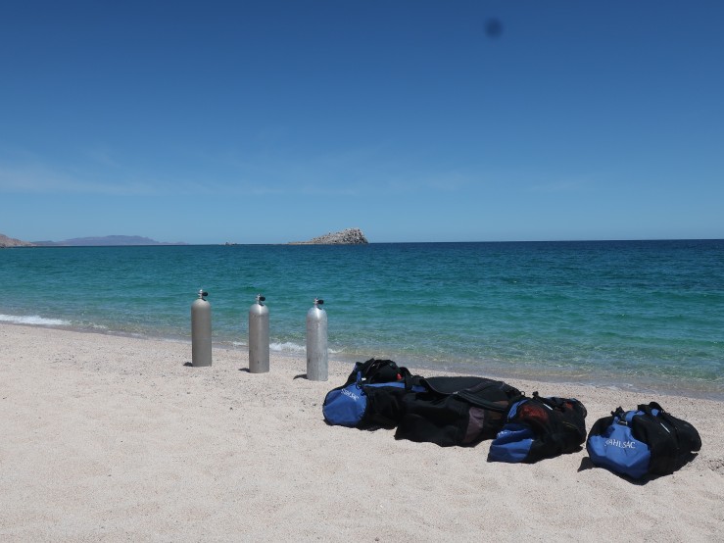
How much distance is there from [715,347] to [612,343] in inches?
73.7

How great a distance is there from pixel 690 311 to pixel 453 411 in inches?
575

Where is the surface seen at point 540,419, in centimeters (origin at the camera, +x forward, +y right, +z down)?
(437, 143, 119)

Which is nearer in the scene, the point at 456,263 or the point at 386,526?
the point at 386,526

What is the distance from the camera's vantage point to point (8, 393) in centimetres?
587

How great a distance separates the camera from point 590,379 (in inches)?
330

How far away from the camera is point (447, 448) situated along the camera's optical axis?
15.0 feet

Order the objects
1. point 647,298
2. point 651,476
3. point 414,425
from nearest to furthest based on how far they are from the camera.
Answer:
point 651,476, point 414,425, point 647,298

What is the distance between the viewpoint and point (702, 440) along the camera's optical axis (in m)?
4.83

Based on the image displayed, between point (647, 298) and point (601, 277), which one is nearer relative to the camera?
point (647, 298)

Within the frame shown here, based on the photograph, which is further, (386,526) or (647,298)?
(647,298)

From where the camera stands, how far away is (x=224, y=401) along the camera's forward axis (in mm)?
5874

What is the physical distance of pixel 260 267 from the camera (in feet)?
154

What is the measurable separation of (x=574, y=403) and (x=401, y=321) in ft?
30.6

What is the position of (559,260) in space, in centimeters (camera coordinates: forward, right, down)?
(5376, 1953, -110)

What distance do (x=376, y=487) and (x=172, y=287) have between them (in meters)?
22.8

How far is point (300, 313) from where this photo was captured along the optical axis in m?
16.0

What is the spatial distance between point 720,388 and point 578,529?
19.8ft

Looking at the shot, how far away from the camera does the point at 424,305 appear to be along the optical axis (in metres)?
17.6

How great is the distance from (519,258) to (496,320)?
47.5m

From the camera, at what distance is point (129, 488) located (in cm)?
364

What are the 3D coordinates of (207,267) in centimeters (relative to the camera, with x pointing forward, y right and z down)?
(4827, -1377, -38)

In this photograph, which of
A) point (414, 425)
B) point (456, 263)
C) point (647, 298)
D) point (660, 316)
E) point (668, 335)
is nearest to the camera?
point (414, 425)
